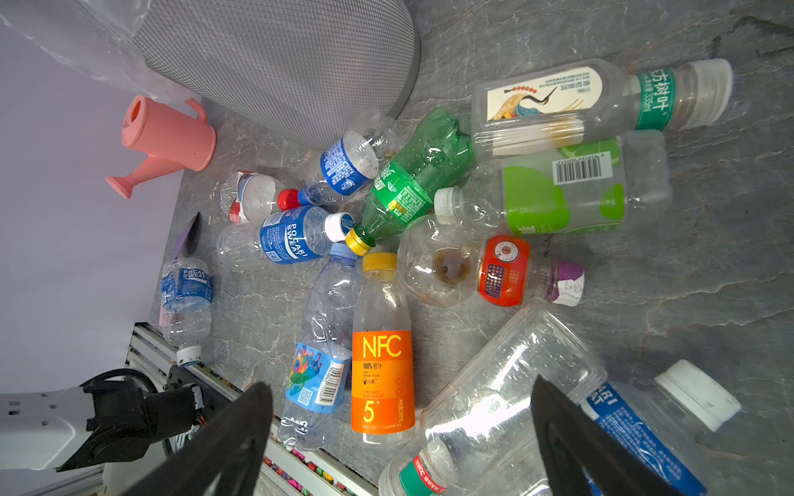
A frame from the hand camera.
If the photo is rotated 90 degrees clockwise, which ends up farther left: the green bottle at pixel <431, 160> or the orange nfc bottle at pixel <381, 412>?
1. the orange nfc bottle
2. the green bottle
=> 1. the orange nfc bottle
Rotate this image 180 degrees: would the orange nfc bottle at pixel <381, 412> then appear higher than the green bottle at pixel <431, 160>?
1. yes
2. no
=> 1. yes
